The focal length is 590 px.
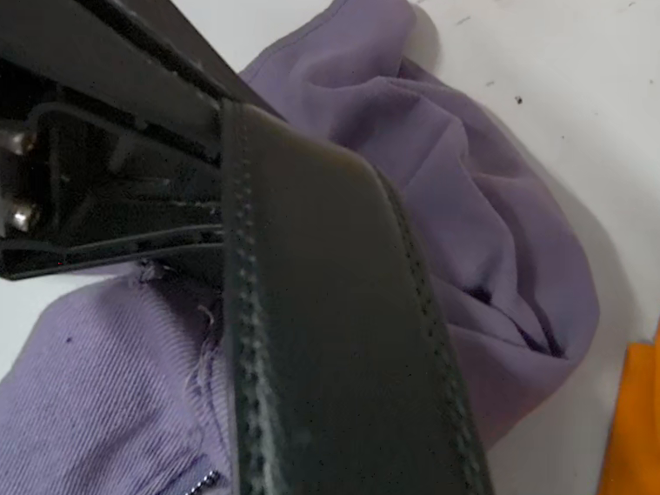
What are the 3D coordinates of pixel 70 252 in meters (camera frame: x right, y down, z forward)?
(-0.060, 0.001, 0.143)

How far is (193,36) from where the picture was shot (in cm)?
13.6

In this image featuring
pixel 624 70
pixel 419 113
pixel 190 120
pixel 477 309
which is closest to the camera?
pixel 190 120

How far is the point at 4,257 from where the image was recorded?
0.463 feet

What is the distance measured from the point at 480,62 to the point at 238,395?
37.9 centimetres

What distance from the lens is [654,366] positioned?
27.1 cm

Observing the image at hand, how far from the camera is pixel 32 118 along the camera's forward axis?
0.12 metres

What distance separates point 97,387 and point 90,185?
0.06m

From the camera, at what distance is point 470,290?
0.27 m

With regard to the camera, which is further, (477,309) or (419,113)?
(419,113)

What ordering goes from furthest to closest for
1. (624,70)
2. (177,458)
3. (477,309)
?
1. (624,70)
2. (477,309)
3. (177,458)

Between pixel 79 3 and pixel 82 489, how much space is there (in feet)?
0.39

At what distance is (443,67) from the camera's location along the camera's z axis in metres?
0.41

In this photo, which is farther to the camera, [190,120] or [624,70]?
[624,70]

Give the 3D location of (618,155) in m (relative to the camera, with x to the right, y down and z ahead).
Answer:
(0.180, -0.053, 0.348)

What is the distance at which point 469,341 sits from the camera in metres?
0.24

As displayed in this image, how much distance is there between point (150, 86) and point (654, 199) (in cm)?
30.9

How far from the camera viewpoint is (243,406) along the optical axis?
7.3 centimetres

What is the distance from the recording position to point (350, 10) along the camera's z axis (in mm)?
416

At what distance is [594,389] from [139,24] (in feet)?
0.87

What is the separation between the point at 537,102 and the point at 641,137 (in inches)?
2.68

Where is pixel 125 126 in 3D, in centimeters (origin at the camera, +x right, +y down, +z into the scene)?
(-4.0, -2.3, 12.0)
